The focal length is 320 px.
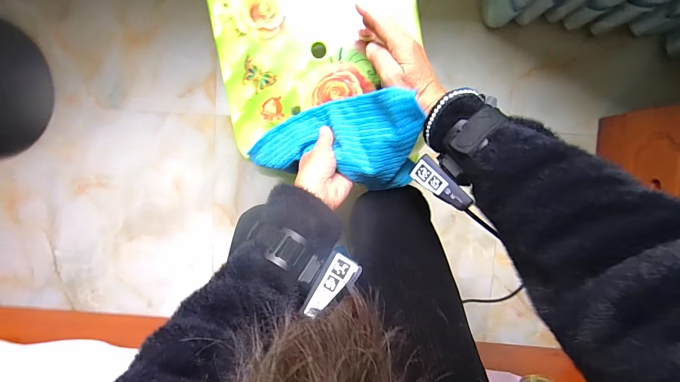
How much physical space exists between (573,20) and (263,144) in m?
0.875

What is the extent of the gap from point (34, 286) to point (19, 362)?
24.80 inches

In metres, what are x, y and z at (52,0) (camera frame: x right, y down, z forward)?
(-0.838, -0.555, 0.918)

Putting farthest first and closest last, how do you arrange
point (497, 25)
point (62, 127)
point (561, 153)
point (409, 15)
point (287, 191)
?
1. point (62, 127)
2. point (497, 25)
3. point (409, 15)
4. point (287, 191)
5. point (561, 153)

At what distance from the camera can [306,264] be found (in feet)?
1.001

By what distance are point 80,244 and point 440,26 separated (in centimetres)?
126.8

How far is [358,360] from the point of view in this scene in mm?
164

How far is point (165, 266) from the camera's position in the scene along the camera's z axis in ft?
3.102

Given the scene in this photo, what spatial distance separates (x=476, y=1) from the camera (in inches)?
33.63

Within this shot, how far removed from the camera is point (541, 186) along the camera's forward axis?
0.775ft

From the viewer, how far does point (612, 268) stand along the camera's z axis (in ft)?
0.647

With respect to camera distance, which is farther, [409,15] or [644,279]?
[409,15]

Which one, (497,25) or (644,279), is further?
(497,25)

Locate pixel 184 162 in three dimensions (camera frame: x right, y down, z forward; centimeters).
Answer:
(-45.2, -8.3, 91.5)

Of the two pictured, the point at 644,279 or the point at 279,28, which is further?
the point at 279,28

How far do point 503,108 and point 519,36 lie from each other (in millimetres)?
189

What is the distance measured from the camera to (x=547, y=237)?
0.233m

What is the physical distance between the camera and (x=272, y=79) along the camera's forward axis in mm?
423

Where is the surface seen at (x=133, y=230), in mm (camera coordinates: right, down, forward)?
(-629, 121, 960)

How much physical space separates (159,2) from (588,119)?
122.0 cm

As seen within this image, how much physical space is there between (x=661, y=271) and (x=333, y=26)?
403mm

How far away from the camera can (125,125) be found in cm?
89.8

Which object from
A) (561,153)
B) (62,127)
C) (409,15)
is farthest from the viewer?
(62,127)
